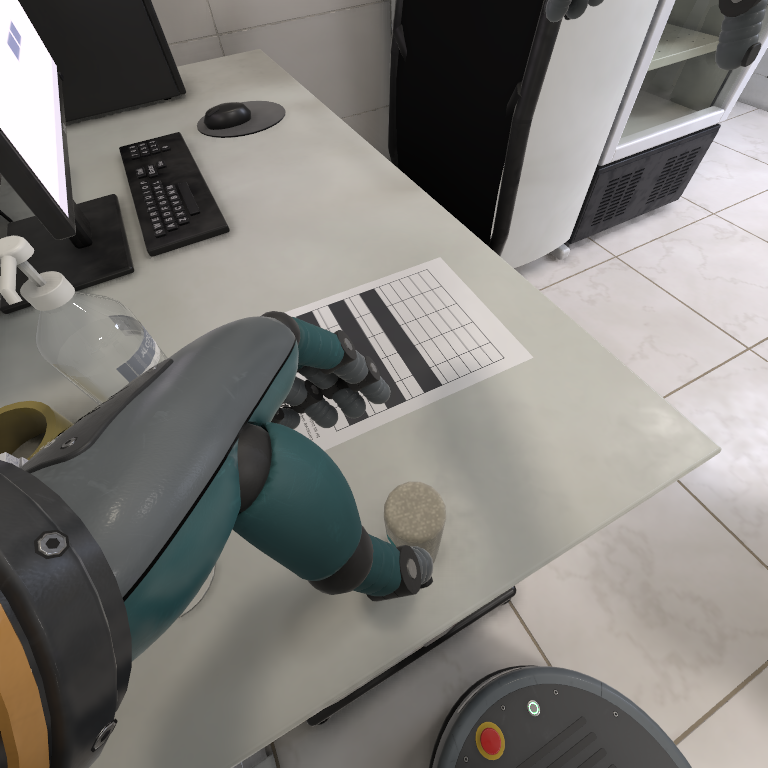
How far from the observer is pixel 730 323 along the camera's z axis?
1.44m

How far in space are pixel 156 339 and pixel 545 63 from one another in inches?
26.44

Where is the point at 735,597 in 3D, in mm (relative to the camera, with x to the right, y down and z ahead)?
(837, 508, 944)

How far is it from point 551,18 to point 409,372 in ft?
1.00

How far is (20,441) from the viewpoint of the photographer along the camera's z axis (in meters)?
0.42

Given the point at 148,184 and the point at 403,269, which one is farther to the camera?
the point at 148,184

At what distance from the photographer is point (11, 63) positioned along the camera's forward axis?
1.380 feet

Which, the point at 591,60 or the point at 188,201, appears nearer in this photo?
the point at 188,201

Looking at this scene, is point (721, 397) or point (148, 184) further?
point (721, 397)

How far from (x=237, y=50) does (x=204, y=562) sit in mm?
1669

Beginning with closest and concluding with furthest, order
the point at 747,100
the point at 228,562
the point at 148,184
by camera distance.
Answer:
the point at 228,562 < the point at 148,184 < the point at 747,100

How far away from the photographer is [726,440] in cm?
117.5

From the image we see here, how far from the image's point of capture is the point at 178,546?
7.1 cm

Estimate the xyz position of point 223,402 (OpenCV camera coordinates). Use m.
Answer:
(-0.038, 0.004, 0.093)

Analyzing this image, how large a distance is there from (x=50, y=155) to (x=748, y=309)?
2001mm

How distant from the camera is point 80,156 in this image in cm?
81.8

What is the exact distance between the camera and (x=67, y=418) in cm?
43.8

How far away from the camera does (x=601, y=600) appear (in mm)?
954

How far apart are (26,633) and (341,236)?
616mm

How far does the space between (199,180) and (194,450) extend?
2.573 feet

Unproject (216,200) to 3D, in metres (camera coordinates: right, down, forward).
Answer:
(-0.291, -0.319, 0.690)

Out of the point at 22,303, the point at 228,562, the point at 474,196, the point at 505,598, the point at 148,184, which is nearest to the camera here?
the point at 228,562

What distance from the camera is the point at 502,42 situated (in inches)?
25.05
